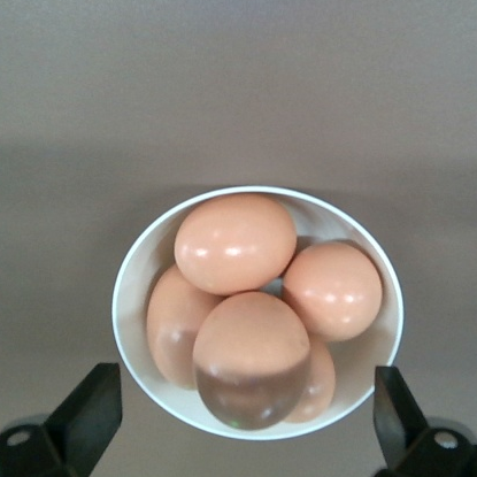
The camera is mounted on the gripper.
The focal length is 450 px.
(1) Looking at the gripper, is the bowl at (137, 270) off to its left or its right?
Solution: Left.
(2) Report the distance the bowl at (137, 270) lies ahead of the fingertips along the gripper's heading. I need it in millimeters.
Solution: 26 millimeters.
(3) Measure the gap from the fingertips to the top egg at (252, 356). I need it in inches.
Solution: 0.5 inches.
